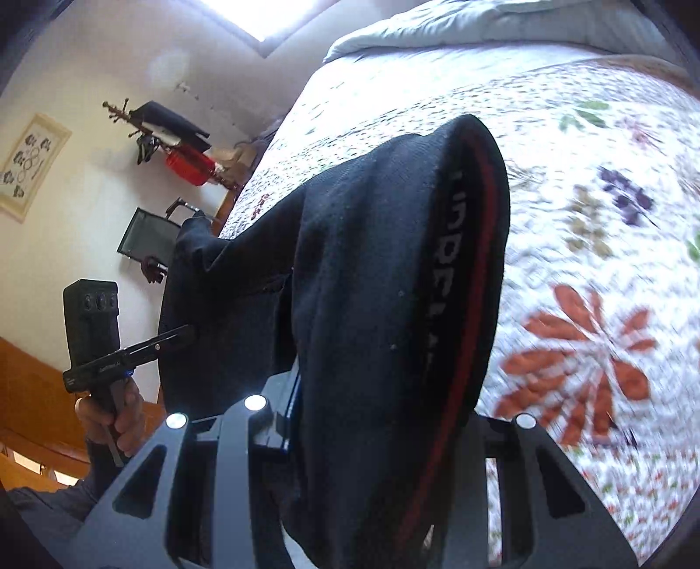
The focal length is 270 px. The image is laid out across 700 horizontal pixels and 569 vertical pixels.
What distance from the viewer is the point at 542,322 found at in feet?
0.700

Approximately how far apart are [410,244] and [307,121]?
3.587 feet

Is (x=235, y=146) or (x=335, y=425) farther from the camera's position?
(x=235, y=146)

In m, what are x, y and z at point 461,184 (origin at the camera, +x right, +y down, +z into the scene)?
(0.029, -0.027, 0.064)

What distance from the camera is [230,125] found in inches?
89.11

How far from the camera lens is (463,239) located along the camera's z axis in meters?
0.064

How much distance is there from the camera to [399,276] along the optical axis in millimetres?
68

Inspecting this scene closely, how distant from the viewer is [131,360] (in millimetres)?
161

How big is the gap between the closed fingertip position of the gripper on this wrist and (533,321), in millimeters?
200

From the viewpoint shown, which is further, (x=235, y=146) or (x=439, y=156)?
(x=235, y=146)

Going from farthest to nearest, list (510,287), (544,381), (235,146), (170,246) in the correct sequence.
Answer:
1. (235,146)
2. (170,246)
3. (510,287)
4. (544,381)

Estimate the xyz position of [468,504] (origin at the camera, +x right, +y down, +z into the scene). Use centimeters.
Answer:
(2.6, 4.8, 4.0)

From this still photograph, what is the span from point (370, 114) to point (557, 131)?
0.533m

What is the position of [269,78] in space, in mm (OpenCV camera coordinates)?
(-738, -1869, 1790)

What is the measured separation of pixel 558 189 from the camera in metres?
0.240

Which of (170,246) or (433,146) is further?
(170,246)

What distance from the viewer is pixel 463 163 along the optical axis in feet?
0.210

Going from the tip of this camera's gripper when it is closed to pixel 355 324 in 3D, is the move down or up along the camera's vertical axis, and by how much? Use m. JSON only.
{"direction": "up", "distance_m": 0.026}

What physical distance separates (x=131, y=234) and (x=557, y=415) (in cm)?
260.8

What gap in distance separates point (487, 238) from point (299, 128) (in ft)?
3.587

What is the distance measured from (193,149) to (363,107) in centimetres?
183.9

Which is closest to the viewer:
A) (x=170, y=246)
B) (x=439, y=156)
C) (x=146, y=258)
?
(x=439, y=156)

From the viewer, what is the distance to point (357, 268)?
79mm

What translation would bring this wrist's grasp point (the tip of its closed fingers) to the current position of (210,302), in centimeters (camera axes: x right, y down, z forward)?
(-12.8, -2.3, 8.8)

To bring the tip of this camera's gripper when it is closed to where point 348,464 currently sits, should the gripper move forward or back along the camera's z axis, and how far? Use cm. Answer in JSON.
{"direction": "back", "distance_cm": 6.3}

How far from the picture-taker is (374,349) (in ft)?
0.230

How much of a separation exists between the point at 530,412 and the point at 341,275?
0.240 metres
